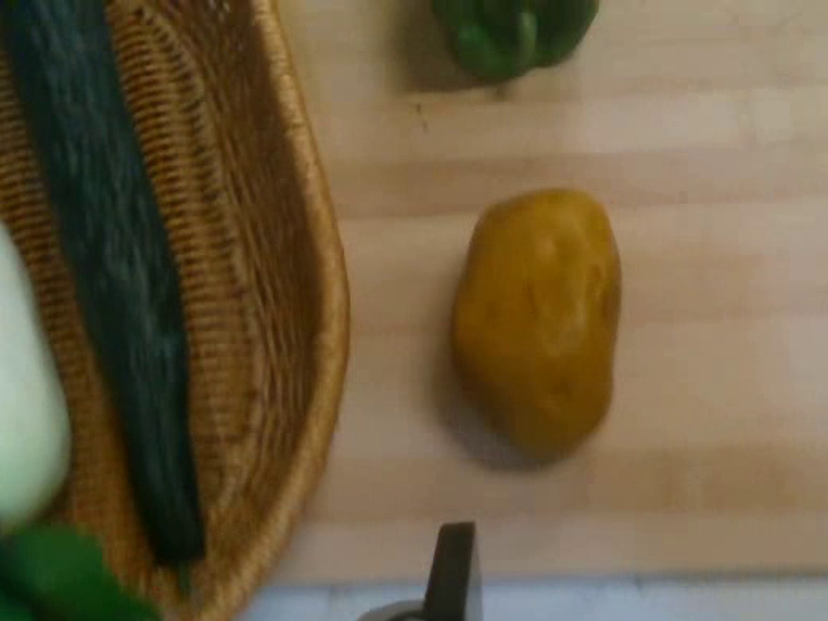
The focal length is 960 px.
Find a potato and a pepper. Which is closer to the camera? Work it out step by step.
Potato: pixel (538, 324), depth ≈ 31.9 cm
Pepper: pixel (513, 34), depth ≈ 36.8 cm
Depths: 31.9 < 36.8
Closer to the camera: potato
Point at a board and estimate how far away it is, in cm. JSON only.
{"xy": [796, 398], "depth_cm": 35.7}
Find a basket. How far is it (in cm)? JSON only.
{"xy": [311, 317], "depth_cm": 34.6}
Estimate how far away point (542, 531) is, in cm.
34.9
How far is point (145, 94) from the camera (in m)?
0.393
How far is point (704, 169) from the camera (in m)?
0.382
